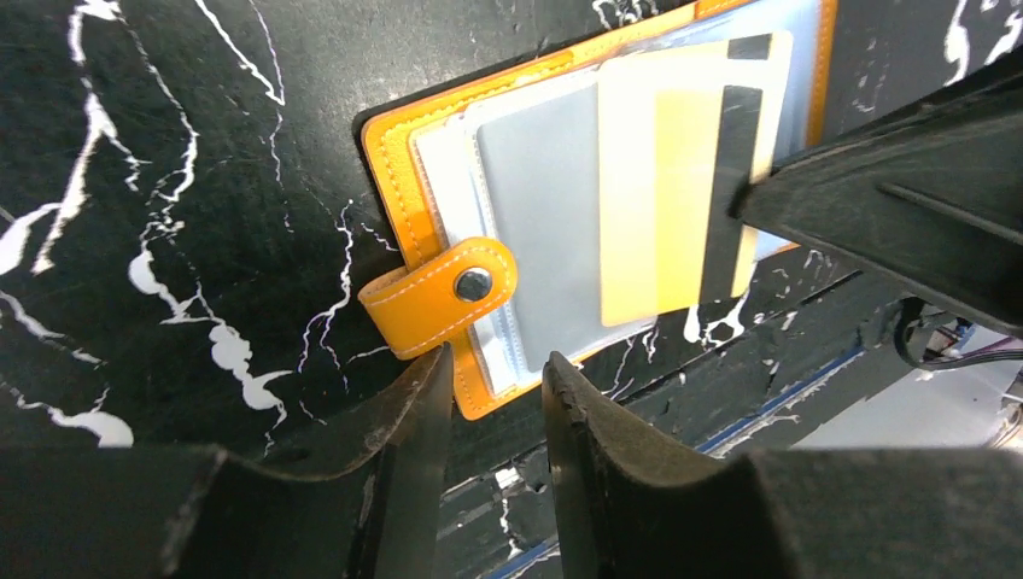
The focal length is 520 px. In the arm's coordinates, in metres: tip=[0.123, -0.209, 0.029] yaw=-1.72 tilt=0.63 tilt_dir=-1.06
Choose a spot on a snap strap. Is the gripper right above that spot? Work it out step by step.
Snap strap: at (437, 296)
Spot straight below the gripper: (478, 340)
Offset right in the image ≈ -0.017 m
Offset up in the image ≈ 0.025 m
Image right, in the arm's axes = (cos(yaw), sin(yaw)) = (cos(-1.72), sin(-1.72)) = (-0.149, -0.989)
Image up, in the arm's axes = (-sin(yaw), cos(yaw)) = (0.989, -0.149)
Move = offset right × image right + offset up × image up = -0.017 × (-0.149, -0.989) + 0.025 × (0.989, -0.149) = (0.027, 0.013) m
New position = tip + move = (0.123, -0.209) + (0.027, 0.013) = (0.150, -0.196) m
Length of the move = √(0.027² + 0.013²) = 0.030 m
Lined up (within 0.02 m)? 0.030 ≥ 0.02, so no
